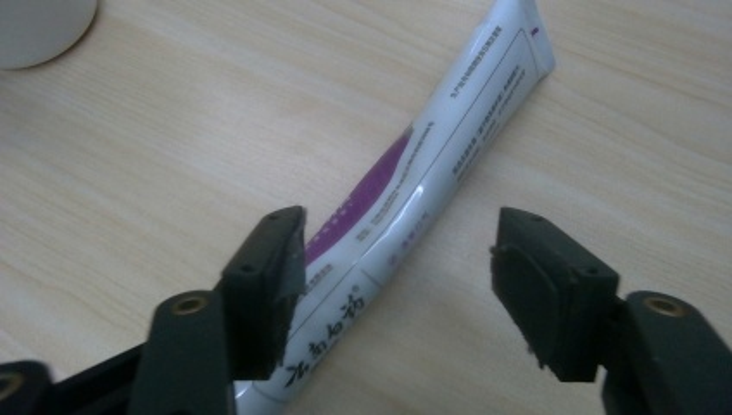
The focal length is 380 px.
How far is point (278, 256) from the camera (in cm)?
7.6
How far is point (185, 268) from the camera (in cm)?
14.7
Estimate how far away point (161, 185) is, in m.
0.158
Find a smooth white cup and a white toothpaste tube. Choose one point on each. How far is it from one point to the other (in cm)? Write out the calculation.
Smooth white cup: pixel (44, 25), depth ≈ 16.3 cm
White toothpaste tube: pixel (356, 249), depth ≈ 13.1 cm
Gap in the image plane ≈ 16.7 cm
Depth gap = 16.3 - 13.1 = 3.2 cm
Total distance = √(gap in the image plane² + depth gap²) = √(16.7² + 3.2²) = 17.0 cm
